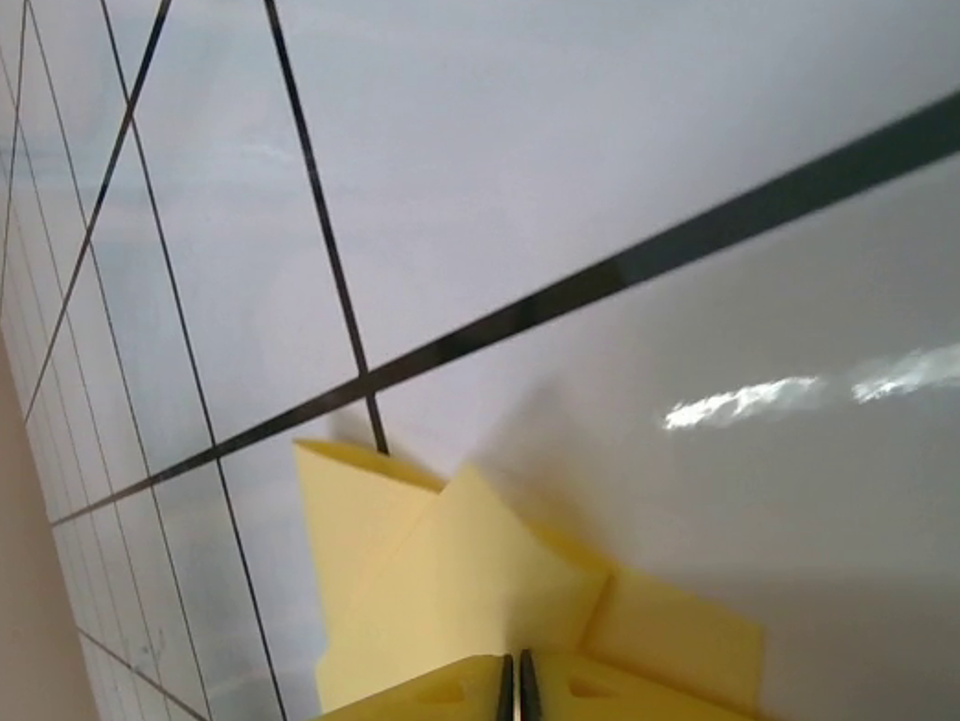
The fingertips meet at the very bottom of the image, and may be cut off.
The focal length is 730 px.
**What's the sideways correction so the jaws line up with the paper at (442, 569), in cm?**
Left by 1.2 cm

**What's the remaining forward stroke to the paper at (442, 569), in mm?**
21 mm

